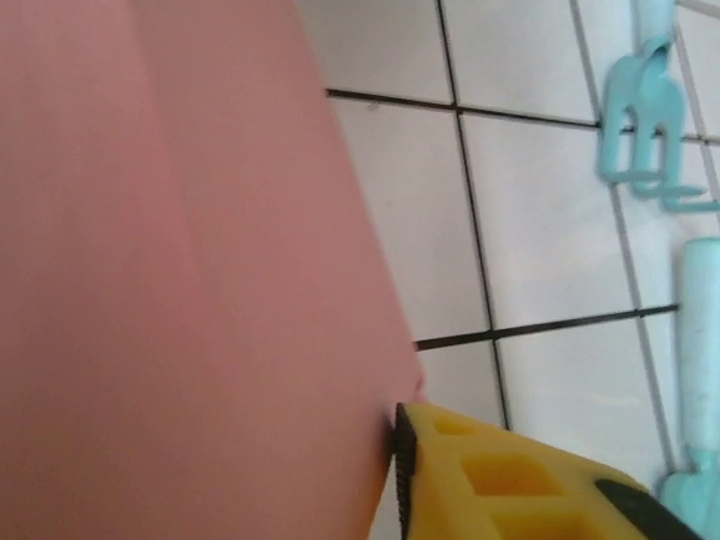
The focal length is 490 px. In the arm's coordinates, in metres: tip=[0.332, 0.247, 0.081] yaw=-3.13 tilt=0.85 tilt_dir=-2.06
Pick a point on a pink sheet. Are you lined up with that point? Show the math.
Pink sheet: at (169, 357)
Going straight down, the gripper lands at: (228, 413)
Gap right in the picture ≈ -0.019 m
Gap up in the picture ≈ 0.016 m
Picture right, in the arm's axes = (cos(yaw), sin(yaw)) = (cos(-3.13), sin(-3.13)) = (-1.000, -0.012)
Picture up, in the arm's axes = (-sin(yaw), cos(yaw)) = (0.012, -1.000)
Move = gap right · picture right + gap up · picture up = -0.019 · (-1.000, -0.012) + 0.016 · (0.012, -1.000) = (0.019, -0.016) m
Target = tip + move = (0.332, 0.247) + (0.019, -0.016) = (0.351, 0.231) m
Distance to move = √(0.019² + (-0.016)²) = 0.025 m
Lined up (within 0.02 m)? 0.025 ≥ 0.02, so no
